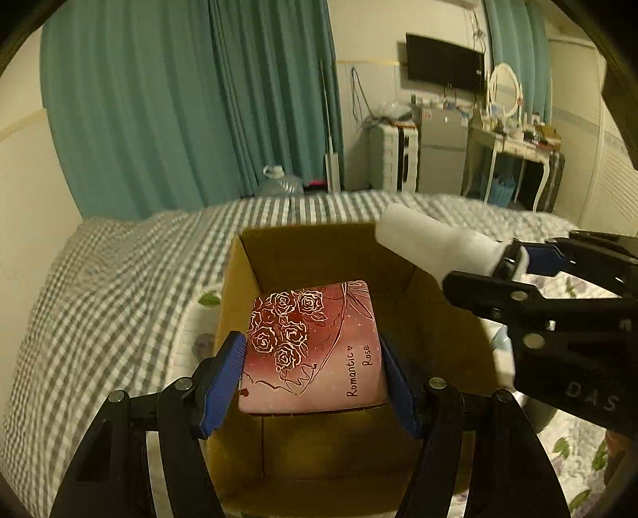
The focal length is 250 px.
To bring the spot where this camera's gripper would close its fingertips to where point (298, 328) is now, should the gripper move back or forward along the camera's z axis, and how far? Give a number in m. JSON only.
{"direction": "back", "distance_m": 0.022}

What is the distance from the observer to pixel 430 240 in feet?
0.400

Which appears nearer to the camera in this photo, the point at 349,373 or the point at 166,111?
the point at 349,373

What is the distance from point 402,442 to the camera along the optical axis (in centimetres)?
17.6

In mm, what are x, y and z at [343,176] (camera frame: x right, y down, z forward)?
(307, -845, 2034)

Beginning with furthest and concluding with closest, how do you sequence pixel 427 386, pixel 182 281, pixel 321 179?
1. pixel 321 179
2. pixel 182 281
3. pixel 427 386

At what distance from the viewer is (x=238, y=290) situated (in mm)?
200

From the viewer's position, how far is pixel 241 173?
2.005 m

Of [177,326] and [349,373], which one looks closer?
[349,373]

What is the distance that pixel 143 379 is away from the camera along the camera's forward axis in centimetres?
20.8

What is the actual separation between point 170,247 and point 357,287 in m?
0.393

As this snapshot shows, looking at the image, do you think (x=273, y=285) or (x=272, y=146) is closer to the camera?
(x=273, y=285)

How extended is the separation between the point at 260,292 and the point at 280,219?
18.8 cm

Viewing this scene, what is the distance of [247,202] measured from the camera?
47.3cm

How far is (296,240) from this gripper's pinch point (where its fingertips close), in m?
0.111

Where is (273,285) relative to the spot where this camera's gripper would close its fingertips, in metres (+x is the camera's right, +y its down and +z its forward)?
(-0.038, -0.021, 0.135)

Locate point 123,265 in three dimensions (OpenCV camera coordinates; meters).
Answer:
(-0.335, -0.014, 0.353)

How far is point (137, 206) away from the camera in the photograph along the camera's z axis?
0.880 meters

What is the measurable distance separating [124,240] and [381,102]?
6.408 feet

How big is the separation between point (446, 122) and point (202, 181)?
1.698 metres

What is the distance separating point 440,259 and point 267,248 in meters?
0.154

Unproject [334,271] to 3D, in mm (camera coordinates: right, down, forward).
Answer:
(26, -2, 248)

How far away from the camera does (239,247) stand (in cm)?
21.1

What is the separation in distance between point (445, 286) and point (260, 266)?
178 mm

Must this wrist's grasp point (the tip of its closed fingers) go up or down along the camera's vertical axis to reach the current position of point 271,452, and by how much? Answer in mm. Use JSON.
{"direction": "down", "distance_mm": 135}

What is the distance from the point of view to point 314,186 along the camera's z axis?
7.046 feet

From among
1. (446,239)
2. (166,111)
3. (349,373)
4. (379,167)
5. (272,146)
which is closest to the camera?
(349,373)
